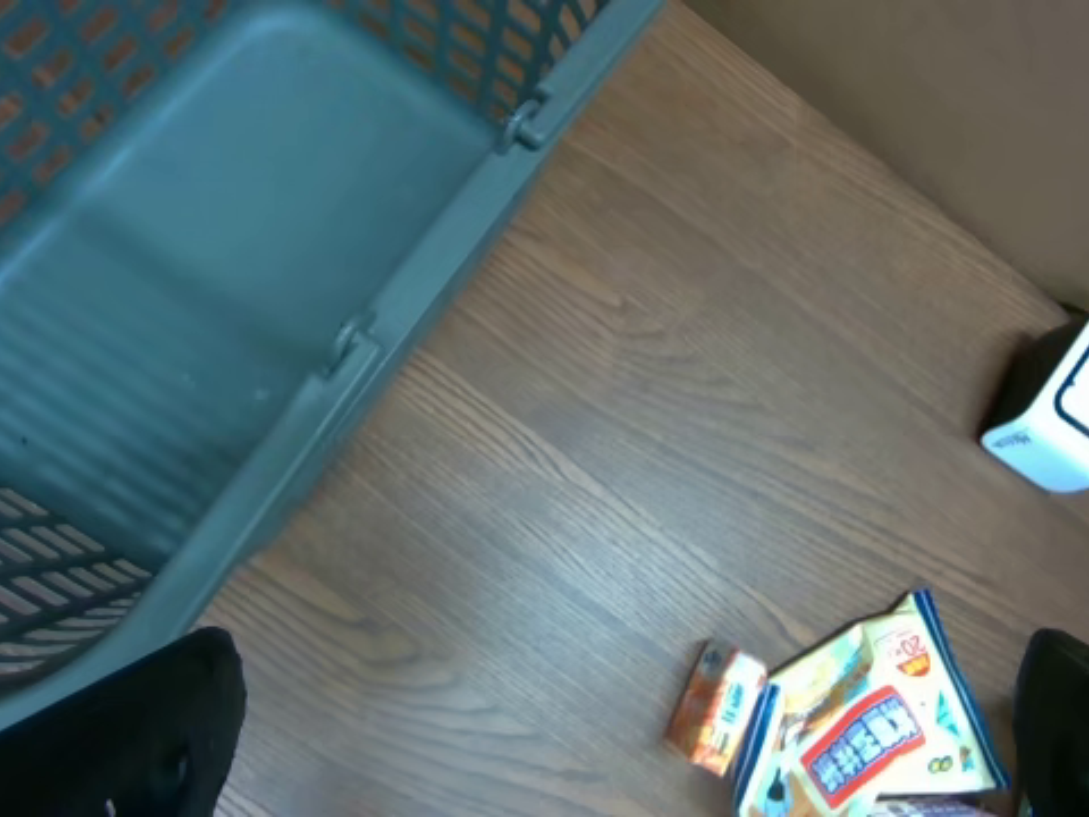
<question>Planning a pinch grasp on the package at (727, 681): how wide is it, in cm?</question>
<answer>4.5cm</answer>
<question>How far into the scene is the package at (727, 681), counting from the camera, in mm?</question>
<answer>469mm</answer>
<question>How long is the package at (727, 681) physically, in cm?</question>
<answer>7.2cm</answer>
